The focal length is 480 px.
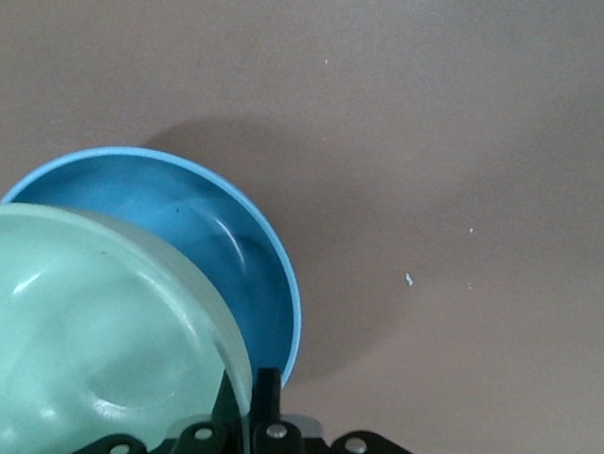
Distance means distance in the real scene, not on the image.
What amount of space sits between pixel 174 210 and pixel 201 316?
0.100 metres

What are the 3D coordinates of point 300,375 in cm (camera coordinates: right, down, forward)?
(-0.1, 8.1, 26.3)

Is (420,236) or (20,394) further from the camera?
(420,236)

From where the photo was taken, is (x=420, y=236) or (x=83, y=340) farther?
(x=420, y=236)

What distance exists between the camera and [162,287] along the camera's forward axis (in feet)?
0.580

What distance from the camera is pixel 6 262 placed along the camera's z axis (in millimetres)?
167

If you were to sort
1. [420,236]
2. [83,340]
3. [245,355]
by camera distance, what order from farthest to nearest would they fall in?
[420,236] > [83,340] > [245,355]

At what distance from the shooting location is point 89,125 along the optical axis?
0.767 ft

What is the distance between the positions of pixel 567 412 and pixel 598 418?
0.061 ft

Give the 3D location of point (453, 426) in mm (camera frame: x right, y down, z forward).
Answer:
(81, 106, 259)

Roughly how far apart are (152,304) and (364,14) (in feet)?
0.509

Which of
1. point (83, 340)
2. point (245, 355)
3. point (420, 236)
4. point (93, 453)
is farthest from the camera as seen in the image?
point (420, 236)

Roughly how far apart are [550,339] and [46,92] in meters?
0.283

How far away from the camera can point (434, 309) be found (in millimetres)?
244

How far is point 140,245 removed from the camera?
0.141m

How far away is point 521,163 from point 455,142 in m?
0.033

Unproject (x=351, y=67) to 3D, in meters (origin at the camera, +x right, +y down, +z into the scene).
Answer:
(0.023, -0.073, 0.218)

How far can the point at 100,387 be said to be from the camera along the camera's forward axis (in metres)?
0.195

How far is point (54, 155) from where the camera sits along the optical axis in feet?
0.783

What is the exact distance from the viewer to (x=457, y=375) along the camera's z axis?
0.252m

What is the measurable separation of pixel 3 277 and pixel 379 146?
0.546 ft

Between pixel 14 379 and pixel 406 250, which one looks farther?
pixel 406 250

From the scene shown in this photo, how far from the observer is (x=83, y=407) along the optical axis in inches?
7.59
